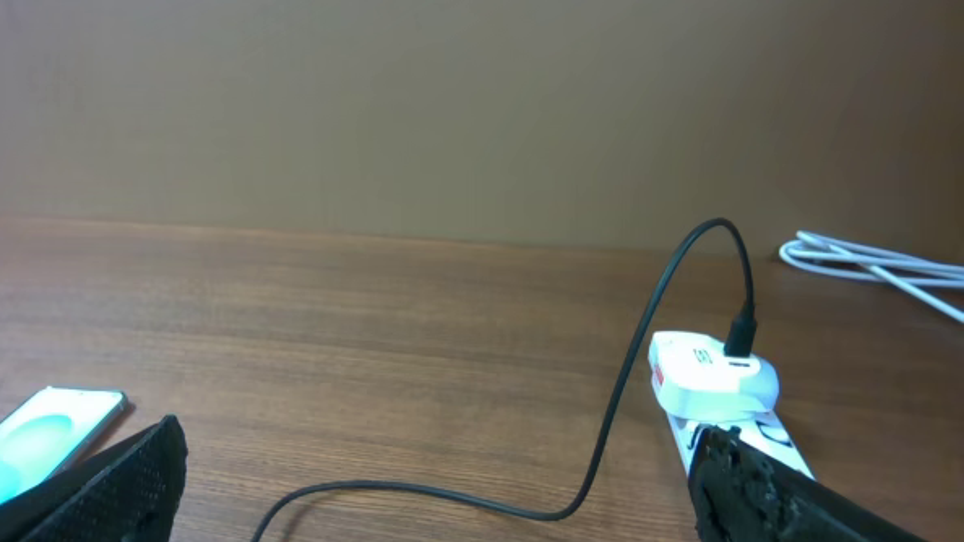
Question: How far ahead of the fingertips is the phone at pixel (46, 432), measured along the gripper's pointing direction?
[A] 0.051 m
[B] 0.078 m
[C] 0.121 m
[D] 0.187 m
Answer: D

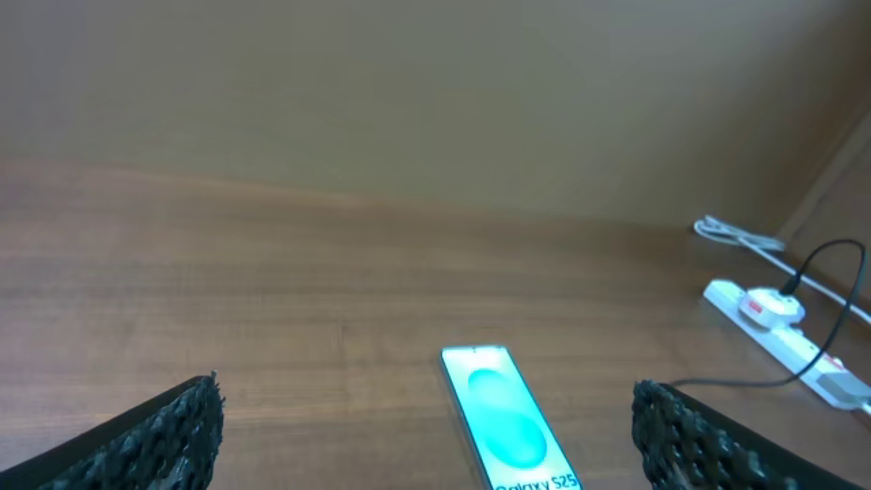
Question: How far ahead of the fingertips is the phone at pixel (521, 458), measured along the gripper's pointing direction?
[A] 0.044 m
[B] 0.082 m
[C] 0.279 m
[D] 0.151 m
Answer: D

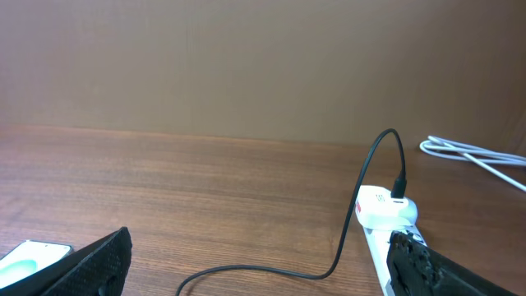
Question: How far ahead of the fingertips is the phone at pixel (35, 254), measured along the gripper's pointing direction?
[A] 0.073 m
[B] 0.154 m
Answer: B

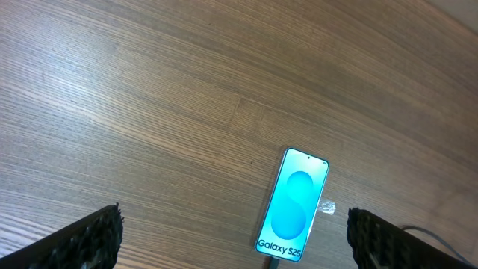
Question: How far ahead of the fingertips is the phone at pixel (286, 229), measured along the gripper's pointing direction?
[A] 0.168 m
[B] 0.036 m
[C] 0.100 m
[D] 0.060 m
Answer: A

